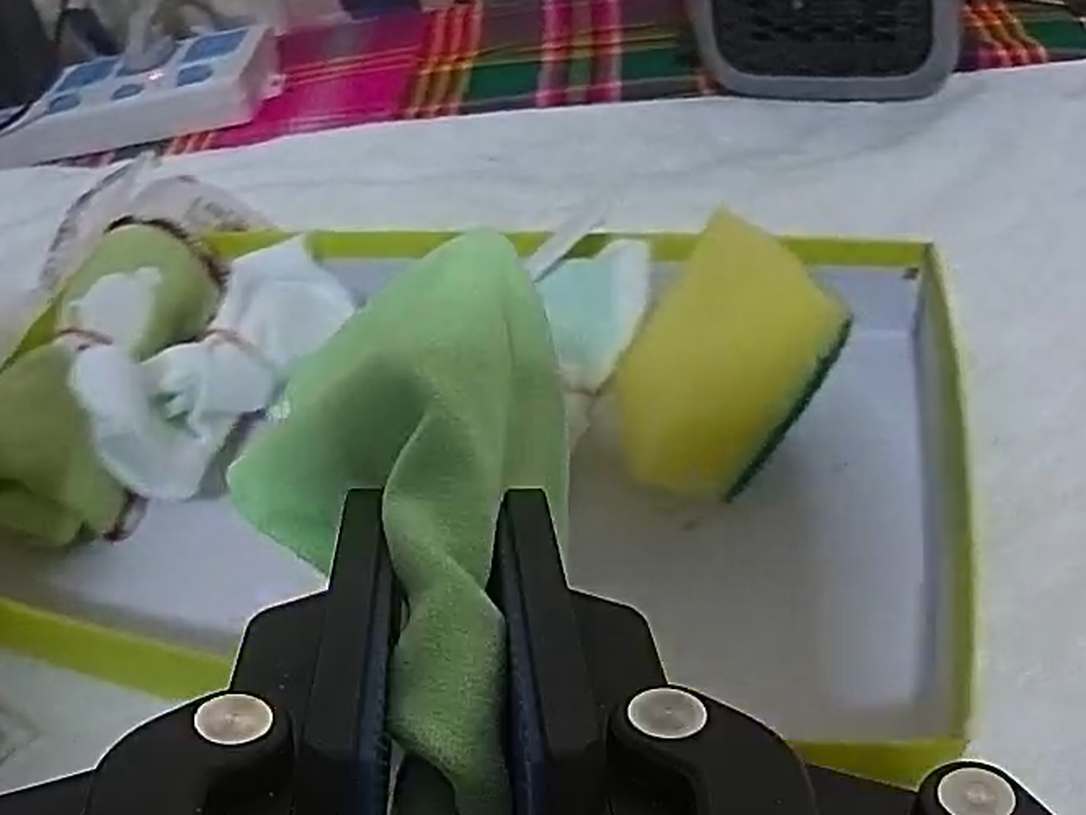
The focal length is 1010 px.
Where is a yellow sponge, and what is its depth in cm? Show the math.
Position in the image: (734, 347)
Endpoints: (647, 483), (794, 256)
Span in pixels = sqrt((794 - 647)^2 + (483 - 256)^2) = 270 px
Actual span ≈ 6.2 cm
Depth = focal length * actual span / span in pixels = 1010 * 6.2 / 270 = 23.2 cm
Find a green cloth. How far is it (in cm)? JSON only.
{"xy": [26, 466], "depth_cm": 25.6}
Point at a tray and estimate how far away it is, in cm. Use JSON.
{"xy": [815, 598], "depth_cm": 21.3}
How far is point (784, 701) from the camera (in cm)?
19.6
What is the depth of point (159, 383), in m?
0.27
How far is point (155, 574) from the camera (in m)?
0.26
